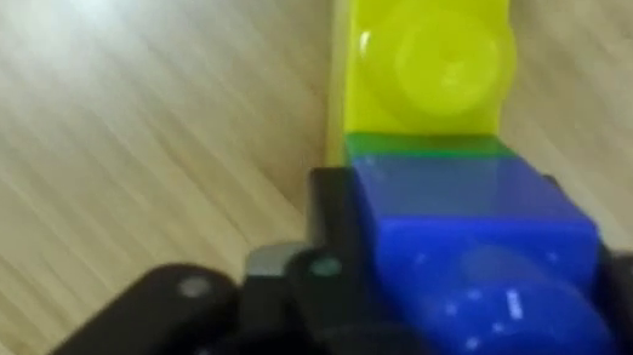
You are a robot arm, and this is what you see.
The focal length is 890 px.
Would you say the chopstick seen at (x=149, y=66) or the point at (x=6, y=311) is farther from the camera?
Not in this picture
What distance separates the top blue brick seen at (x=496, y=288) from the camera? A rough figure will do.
120 millimetres
